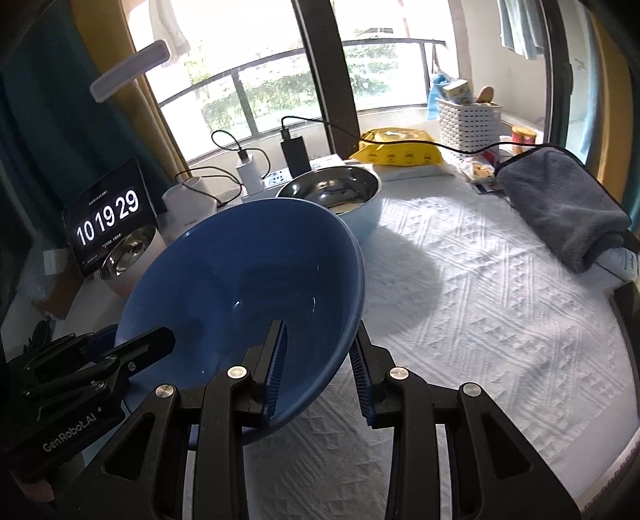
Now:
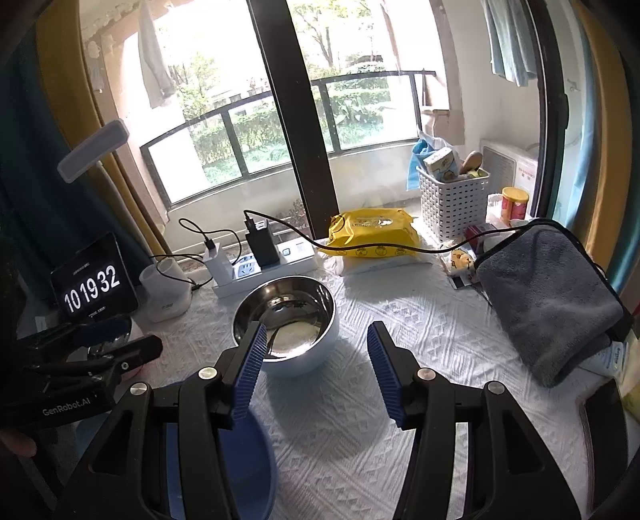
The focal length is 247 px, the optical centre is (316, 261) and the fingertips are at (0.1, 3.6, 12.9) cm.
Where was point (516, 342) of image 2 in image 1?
[541, 232]
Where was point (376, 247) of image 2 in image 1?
[405, 153]
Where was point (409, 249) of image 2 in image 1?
[435, 158]
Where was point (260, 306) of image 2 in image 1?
[302, 193]
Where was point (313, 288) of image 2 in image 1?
[355, 174]
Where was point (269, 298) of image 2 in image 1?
[310, 186]
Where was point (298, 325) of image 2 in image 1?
[343, 206]
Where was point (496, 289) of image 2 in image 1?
[516, 190]
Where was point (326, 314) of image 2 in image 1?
[368, 195]
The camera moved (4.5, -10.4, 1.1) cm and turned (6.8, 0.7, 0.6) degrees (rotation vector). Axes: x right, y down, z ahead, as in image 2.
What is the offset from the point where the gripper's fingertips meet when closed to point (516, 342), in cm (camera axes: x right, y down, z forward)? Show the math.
Match in image 1: (541, 232)
Lens distortion: too large to triangulate
Estimated depth ~ 19.9 cm
Right of the camera ~ 22.6 cm
Down from the camera ~ 9.1 cm
Offset = (right, down, depth) - fingertips = (22.6, 9.1, 19.9) - (0.1, 3.6, 12.9) = (22.5, 5.5, 7.0) cm
If I closed now, would that point be between the fingertips? no
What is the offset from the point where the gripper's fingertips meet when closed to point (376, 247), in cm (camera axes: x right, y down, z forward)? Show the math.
Match in image 1: (405, 153)
Lens distortion: too large to triangulate
Estimated depth ~ 34.5 cm
Right of the camera = (x - centre x) * depth / focal length = (376 - 316) * 34.5 / 247 = 8.4 cm
Down from the camera = (y - centre y) * depth / focal length = (247 - 261) * 34.5 / 247 = -2.0 cm
Offset = (right, down, depth) - fingertips = (8.4, -2.0, 34.5) - (0.1, 3.6, 12.9) = (8.3, -5.6, 21.6) cm
If I closed now, would that point be between the fingertips? no
